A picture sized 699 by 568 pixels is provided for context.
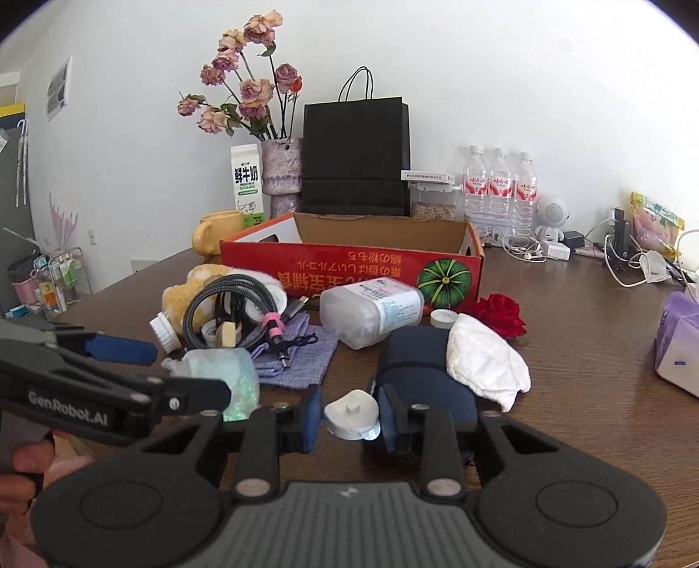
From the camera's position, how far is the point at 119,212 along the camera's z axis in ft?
3.818

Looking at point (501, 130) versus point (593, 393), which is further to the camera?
point (501, 130)

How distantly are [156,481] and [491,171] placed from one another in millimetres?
822

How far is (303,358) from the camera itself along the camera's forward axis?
0.281 m

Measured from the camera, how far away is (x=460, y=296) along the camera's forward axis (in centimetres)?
34.3

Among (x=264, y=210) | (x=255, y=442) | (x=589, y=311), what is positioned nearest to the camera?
(x=255, y=442)

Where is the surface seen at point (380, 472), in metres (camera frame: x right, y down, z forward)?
(0.018, 0.093, 0.177)

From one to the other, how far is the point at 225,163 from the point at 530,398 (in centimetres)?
103.9

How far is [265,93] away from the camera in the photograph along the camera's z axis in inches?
23.74

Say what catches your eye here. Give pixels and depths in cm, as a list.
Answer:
- navy zip pouch (419, 363): 22.3 cm
- white mask (484, 363): 22.3 cm
- small white plastic cap (351, 409): 13.0 cm
- purple cloth pouch (302, 350): 29.4 cm

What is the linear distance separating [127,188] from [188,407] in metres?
1.446

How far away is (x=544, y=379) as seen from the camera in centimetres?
24.6

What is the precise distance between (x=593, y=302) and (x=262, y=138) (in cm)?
82.5

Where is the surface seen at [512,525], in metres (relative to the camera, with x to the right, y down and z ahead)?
(0.027, 0.035, 0.041)

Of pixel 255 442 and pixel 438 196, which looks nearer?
pixel 255 442

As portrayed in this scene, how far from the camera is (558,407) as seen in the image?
213mm

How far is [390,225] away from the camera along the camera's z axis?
55.2cm

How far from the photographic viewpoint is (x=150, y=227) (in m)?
1.132
